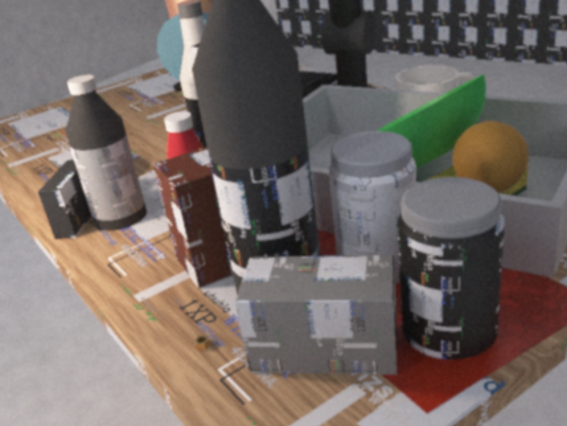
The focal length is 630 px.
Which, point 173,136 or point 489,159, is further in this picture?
point 173,136

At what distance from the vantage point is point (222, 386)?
523mm

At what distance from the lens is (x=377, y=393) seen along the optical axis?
1.628 ft

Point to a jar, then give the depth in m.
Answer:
[451, 266], 0.466 m

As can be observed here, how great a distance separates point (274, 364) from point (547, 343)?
22.7cm

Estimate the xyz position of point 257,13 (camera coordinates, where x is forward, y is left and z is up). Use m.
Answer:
(0.488, 0.020, 0.153)

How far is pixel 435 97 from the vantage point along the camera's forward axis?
2.766ft

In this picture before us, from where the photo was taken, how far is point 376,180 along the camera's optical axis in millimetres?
555

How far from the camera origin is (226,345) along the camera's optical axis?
0.568m

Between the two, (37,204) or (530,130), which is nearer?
(530,130)

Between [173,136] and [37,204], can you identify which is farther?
[37,204]

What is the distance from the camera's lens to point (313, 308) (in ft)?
1.604

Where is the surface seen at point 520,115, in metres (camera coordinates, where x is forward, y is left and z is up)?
(0.796, -0.296, 0.121)

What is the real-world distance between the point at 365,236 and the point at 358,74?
1.524 feet

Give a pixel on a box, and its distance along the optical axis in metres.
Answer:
(194, 216), 0.616 metres

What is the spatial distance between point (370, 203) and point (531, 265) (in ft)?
0.567

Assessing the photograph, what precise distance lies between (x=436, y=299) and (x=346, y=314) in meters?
0.070

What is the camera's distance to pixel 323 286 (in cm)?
50.0

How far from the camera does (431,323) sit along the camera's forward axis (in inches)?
19.67
